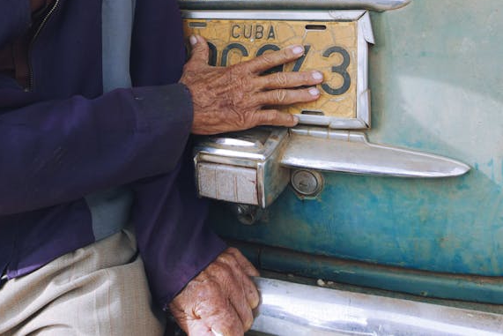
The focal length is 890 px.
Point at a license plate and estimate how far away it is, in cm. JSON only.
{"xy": [320, 55], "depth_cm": 124.9}
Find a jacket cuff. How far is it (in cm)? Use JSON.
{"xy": [163, 124], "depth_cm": 124.6}
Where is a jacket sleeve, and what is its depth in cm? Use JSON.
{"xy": [176, 189], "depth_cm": 133.4}
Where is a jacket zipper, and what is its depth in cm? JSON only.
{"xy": [44, 18], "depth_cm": 129.9}
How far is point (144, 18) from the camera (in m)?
1.364
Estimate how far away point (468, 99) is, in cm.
118.4
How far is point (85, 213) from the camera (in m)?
1.287
